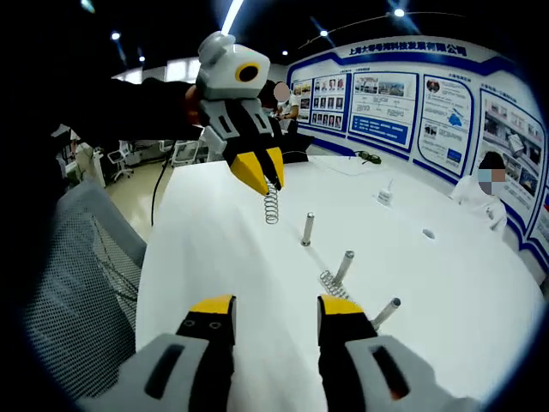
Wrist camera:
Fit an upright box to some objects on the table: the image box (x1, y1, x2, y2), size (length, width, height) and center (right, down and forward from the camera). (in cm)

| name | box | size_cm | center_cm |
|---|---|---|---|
| silver metal rod | [334, 251, 354, 286] | [1.1, 0.7, 5.7] | [8.7, 8.3, 21.0] |

